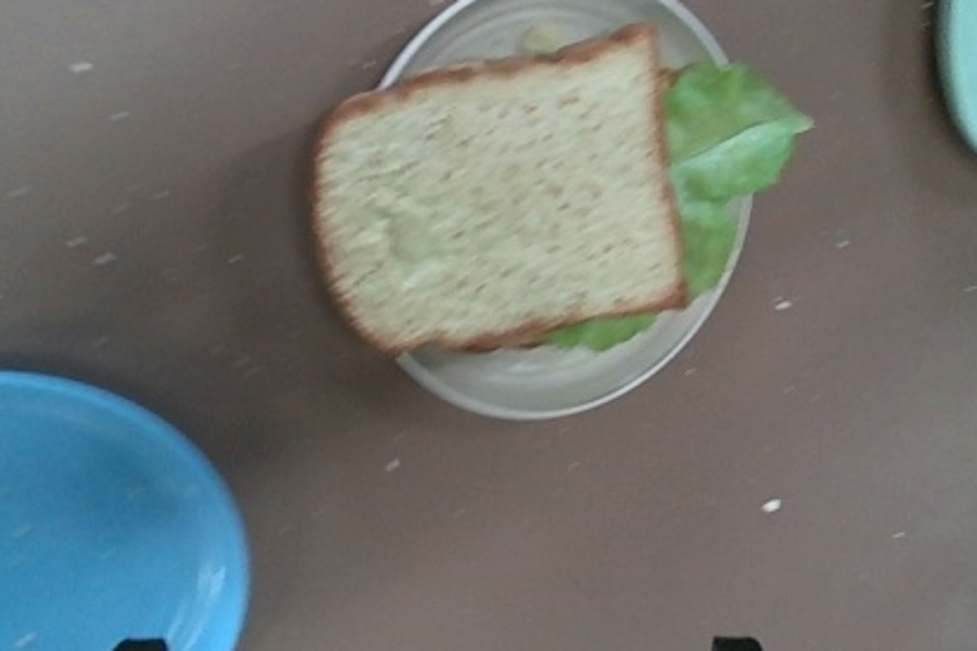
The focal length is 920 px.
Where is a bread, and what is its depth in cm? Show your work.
Pixel: (490, 200)
Opposite edges: (318, 244), (666, 164)
Span in pixels = √((666 − 318)² + (244 − 164)²) = 357 px
Real span ≈ 14.5 cm
Distance from the camera = focal length × real span ÷ span in pixels = 920 × 14.5 ÷ 357 = 37.4 cm
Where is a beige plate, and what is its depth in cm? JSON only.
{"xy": [576, 3], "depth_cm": 39.6}
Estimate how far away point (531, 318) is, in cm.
37.9
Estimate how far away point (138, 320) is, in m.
0.362
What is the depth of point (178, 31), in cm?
34.1
